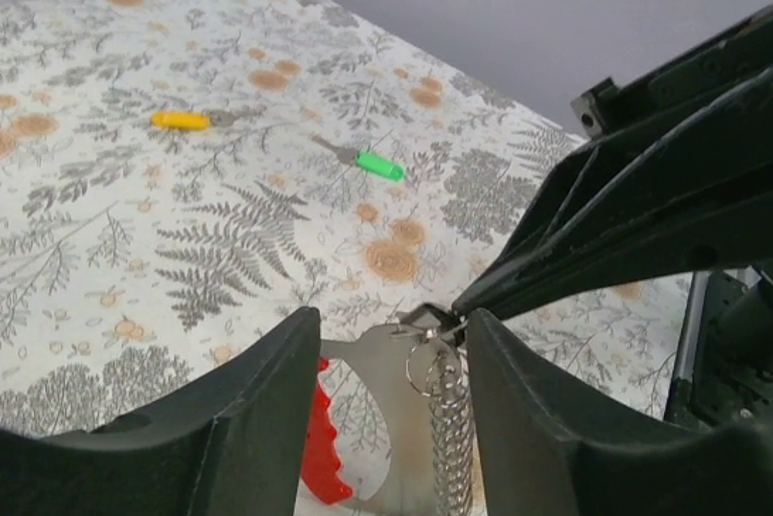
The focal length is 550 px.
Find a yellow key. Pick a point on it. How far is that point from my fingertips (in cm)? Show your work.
Where the fingertips would meet: at (389, 318), depth ~ 14.9 cm
Yellow key: at (169, 118), depth ~ 47.3 cm
Forward = object depth - fingertip depth = 47.3 - 14.9 = 32.4 cm
Right of the fingertips ~ -19.9 cm
Down from the fingertips ~ -13.2 cm
Straight-line distance = sqrt(forward**2 + right**2 + down**2) = sqrt(32.4**2 + (-19.9)**2 + (-13.2)**2) = 40.2 cm
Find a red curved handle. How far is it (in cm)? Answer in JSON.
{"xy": [320, 465], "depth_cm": 26.9}
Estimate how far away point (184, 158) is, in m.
0.450
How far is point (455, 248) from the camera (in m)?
0.468
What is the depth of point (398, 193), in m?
0.498
